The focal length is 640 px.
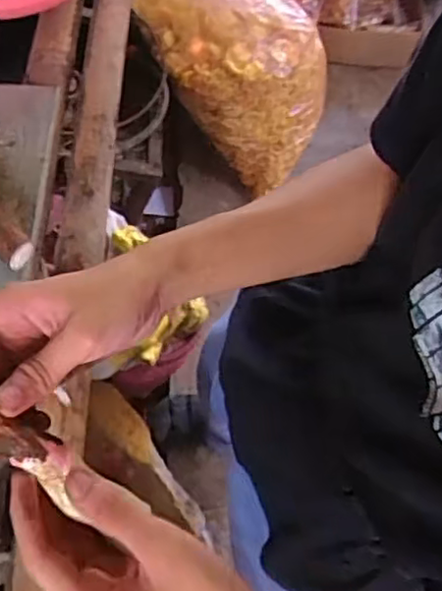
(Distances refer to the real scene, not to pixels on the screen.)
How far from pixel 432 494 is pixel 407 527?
5.5 centimetres

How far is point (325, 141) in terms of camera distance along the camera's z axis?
1926 millimetres

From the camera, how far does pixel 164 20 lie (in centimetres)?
142.3

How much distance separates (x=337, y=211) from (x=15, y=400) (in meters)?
0.252

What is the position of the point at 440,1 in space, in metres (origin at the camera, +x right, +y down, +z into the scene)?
(0.656, -0.877, 1.880)

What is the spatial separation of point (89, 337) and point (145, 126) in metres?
1.089

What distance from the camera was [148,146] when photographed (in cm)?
138.7

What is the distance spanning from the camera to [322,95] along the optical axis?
5.185 feet

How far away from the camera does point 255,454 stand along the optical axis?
25.07 inches

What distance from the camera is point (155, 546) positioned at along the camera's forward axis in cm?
36.0

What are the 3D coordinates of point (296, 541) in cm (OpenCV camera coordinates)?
(5.9, 19.9, 60.1)

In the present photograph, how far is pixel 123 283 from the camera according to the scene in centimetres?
39.1

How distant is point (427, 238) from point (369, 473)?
16.4 centimetres

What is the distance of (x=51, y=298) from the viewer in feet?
1.249

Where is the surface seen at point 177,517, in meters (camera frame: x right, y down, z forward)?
(-0.080, 0.362, 1.176)

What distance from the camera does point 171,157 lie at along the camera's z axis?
5.580ft

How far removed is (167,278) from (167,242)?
0.023 metres
